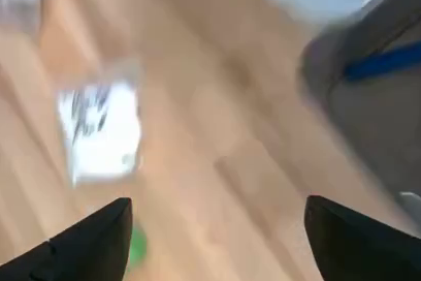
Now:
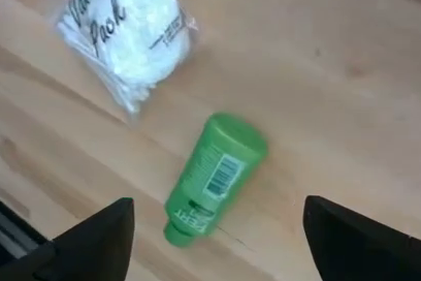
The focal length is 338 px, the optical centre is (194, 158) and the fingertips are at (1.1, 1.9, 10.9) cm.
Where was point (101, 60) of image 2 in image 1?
[74, 142]
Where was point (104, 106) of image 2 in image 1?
[55, 161]
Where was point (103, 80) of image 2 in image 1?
[66, 146]
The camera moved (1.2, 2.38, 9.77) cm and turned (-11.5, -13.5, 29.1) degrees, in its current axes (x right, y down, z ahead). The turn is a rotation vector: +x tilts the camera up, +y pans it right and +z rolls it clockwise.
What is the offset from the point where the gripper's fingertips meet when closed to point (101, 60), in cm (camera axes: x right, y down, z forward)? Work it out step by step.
In image 1: (74, 142)
Lens distortion: small
Corrected for the turn = (74, 142) rotated by (11.5, 13.5, -29.1) degrees = (145, 117)
Shift in y = 117 − 60 = 57 px
Pixels from centre = 117 − 158 = -41 px
Depth = (focal length × move down − pixels from centre × move ahead) / shift = (338 × 2.38 − (-41) × 9.77) / 57 = (804.44 − (-400.57)) / 57 = 1205.01 / 57 = 21.1 cm
Right of the camera = (x − centre x) × depth / focal length = (101 − 194) × 21.1 / 338 = -5.8 cm
Down from the camera = (y − centre y) × depth / focal length = (60 − 158) × 21.1 / 338 = -6.1 cm
From the fingertips = (right, down, depth) − fingertips = (-5.8, -6.1, 21.1) − (1.1, 1.9, 10.9) = (-6.9, -8.0, 10.2) cm
If I closed now, would that point be between the fingertips? no
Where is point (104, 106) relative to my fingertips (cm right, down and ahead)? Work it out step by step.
In image 1: (55, 161)
Lens distortion: small
Corrected for the turn = (55, 161) rotated by (11.5, 13.5, -29.1) degrees = (140, 141)
Shift in x = 140 − 104 = 36 px
Pixels from centre = 140 − 194 = -54 px
Depth = (focal length × move right − pixels from centre × move ahead) / shift = (338 × 1.2 − (-54) × 9.77) / 36 = (405.6 − (-527.58)) / 36 = 933.18 / 36 = 25.9 cm
Right of the camera = (x − centre x) × depth / focal length = (104 − 194) × 25.9 / 338 = -6.9 cm
Down from the camera = (y − centre y) × depth / focal length = (106 − 158) × 25.9 / 338 = -4.0 cm
From the fingertips = (right, down, depth) − fingertips = (-6.9, -4.0, 25.9) − (1.1, 1.9, 10.9) = (-8.0, -5.9, 15.0) cm
If I closed now, would that point be between the fingertips? no
